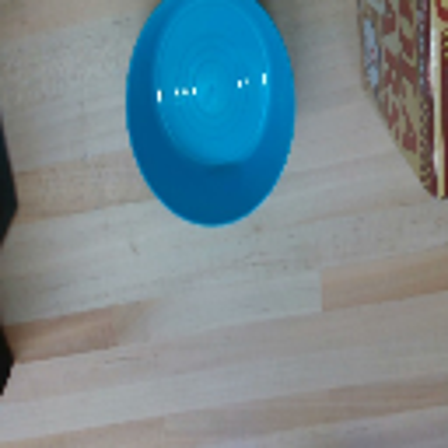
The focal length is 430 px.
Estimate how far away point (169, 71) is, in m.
0.368
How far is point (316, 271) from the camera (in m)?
0.410
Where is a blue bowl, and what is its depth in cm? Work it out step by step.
Location: (211, 103)
Edge pixels: (127, 113), (292, 113)
Span in pixels = 292 − 127 = 165 px
Real span ≈ 13.4 cm
Depth = focal length × real span / span in pixels = 430 × 13.4 / 165 = 34.9 cm
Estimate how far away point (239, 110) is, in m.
0.374
